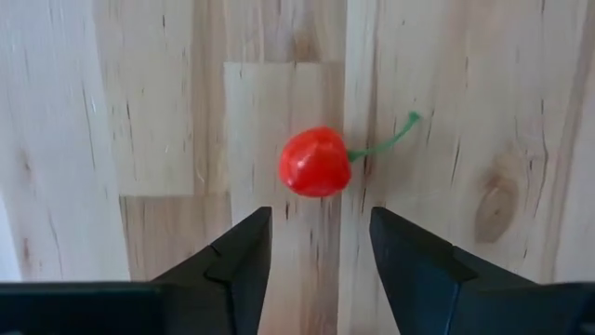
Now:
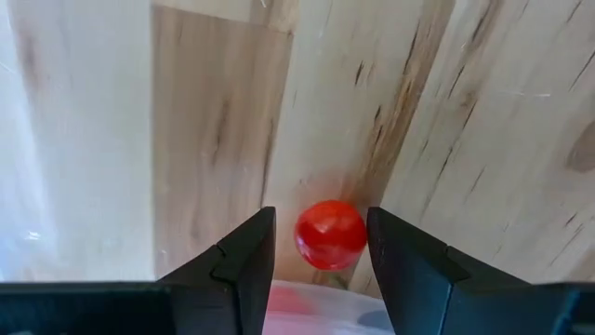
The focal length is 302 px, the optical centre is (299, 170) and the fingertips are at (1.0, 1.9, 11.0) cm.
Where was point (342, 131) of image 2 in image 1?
[287, 256]
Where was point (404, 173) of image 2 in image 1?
[349, 279]
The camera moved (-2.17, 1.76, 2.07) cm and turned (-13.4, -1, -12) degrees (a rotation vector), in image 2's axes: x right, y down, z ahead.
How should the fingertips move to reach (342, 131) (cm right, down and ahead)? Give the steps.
Same point in image 1: (287, 256)
Lens distortion: small
Corrected for the turn = (287, 256) rotated by (13.4, 1, 12) degrees = (283, 180)
Shift in x = 283 - 342 = -59 px
Pixels from centre = 283 - 299 = -16 px
Depth = (focal length × move right - pixels from centre × move ahead) / shift = (302 × (-2.17) - (-16) × 2.07) / (-59) = (-655.34 - (-33.12)) / (-59) = -622.22 / (-59) = 10.5 cm
Right of the camera = (x - centre x) × depth / focal length = (342 - 299) × 10.5 / 302 = 1.5 cm
Down from the camera = (y - centre y) × depth / focal length = (131 - 170) × 10.5 / 302 = -1.4 cm
From the fingertips = (right, down, depth) - fingertips = (1.5, -1.4, 10.5) - (1.0, 1.9, 11.0) = (0.5, -3.3, -0.5) cm
Between the fingers? no
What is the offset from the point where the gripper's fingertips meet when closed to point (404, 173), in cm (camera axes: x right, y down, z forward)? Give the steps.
Same point in image 1: (349, 279)
Lens distortion: small
Corrected for the turn = (349, 279) rotated by (13.4, 1, 12) degrees = (336, 213)
Shift in x = 336 - 404 = -68 px
Pixels from centre = 336 - 299 = 37 px
Depth = (focal length × move right - pixels from centre × move ahead) / shift = (302 × (-2.17) - 37 × 2.07) / (-68) = (-655.34 - 76.59) / (-68) = -731.93 / (-68) = 10.8 cm
Right of the camera = (x - centre x) × depth / focal length = (404 - 299) × 10.8 / 302 = 3.8 cm
Down from the camera = (y - centre y) × depth / focal length = (173 - 170) × 10.8 / 302 = 0.1 cm
From the fingertips = (right, down, depth) - fingertips = (3.8, 0.1, 10.8) - (1.0, 1.9, 11.0) = (2.8, -1.8, -0.2) cm
Between the fingers? maybe
